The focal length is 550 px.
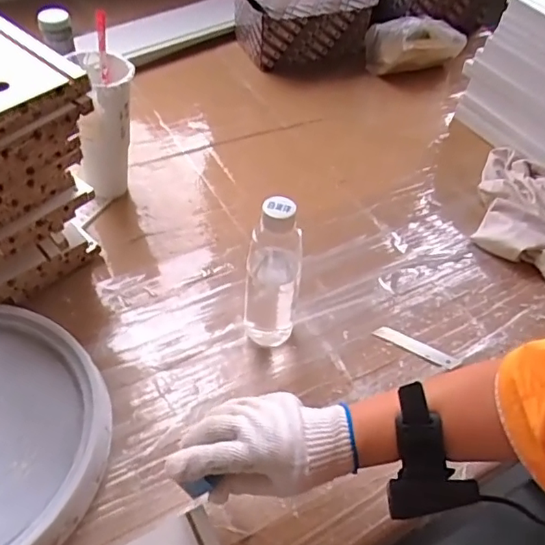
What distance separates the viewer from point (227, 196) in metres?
0.840

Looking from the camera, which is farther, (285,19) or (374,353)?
(285,19)

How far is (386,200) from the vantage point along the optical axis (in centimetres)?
84.0

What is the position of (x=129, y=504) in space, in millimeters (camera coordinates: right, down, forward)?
(-134, 216, 511)

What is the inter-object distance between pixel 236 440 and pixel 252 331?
0.212m

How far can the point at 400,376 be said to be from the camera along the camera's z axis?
62.6 centimetres

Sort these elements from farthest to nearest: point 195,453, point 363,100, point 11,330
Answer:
point 363,100
point 11,330
point 195,453

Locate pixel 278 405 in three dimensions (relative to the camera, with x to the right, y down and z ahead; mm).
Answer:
(5, 114, 470)

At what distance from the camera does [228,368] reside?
0.617 meters

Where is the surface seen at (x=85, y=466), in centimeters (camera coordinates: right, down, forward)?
(-17.2, 17.8, 50.2)

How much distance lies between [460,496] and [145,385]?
0.330 meters

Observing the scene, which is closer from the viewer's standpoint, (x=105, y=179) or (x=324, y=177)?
(x=105, y=179)

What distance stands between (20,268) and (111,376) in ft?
0.505

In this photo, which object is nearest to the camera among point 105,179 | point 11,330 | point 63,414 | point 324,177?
point 63,414

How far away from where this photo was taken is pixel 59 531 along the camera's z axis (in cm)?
47.3

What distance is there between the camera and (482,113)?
990 mm

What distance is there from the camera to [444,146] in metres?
0.993

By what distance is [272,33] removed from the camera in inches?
43.40

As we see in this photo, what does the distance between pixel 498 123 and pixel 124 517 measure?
0.862 metres

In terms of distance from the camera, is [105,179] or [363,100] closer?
[105,179]

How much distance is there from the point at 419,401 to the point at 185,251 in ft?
1.314

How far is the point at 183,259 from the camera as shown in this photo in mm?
720

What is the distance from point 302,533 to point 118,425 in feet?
0.687
